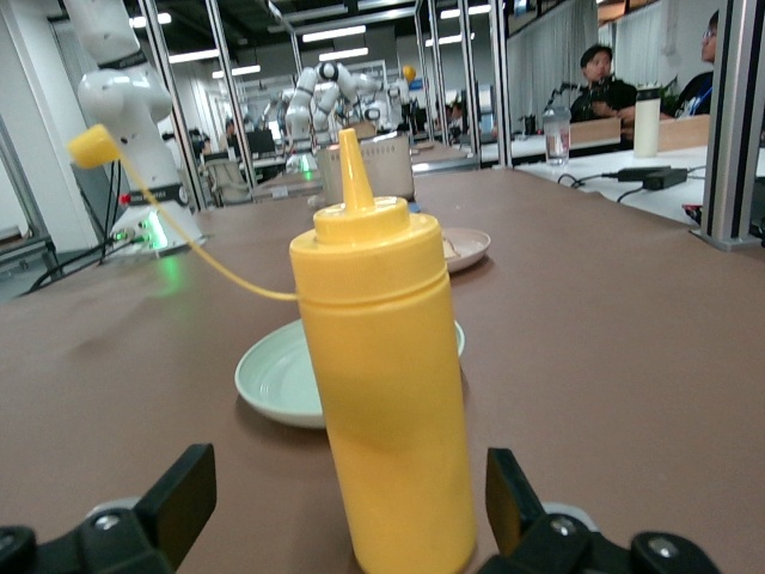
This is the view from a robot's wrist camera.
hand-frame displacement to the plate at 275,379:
left: 0.083 m, down: 0.046 m, forward: 0.235 m
